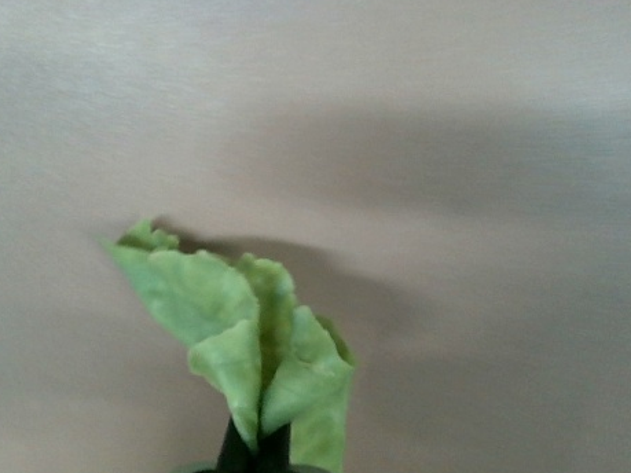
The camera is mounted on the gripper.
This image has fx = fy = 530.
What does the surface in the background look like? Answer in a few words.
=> A plain, smooth greyish-beige surface
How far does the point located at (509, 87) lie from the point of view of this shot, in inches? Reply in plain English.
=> Measured from the camera, the point located at (509, 87) is 6.6 inches away.
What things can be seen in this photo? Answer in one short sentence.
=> A green leaf that looks like lettuce and the dark tips of a gripper are in view against a plain surface.
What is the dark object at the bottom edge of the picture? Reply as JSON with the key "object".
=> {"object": "gripper fingers"}
